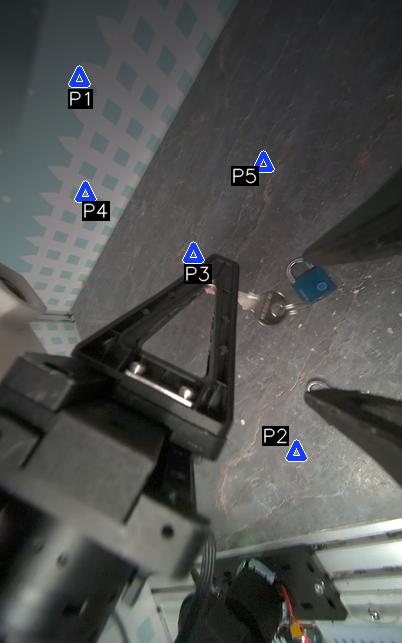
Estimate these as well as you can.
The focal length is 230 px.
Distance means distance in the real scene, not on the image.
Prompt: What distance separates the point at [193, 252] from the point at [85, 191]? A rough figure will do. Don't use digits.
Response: thirteen inches

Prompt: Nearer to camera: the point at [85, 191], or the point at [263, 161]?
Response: the point at [263, 161]

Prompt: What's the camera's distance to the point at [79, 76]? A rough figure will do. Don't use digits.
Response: sixteen inches

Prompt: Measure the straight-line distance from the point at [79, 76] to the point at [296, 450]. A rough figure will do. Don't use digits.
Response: twenty-seven inches

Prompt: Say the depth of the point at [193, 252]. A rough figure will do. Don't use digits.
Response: seventeen inches

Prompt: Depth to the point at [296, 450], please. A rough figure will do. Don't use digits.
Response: twelve inches

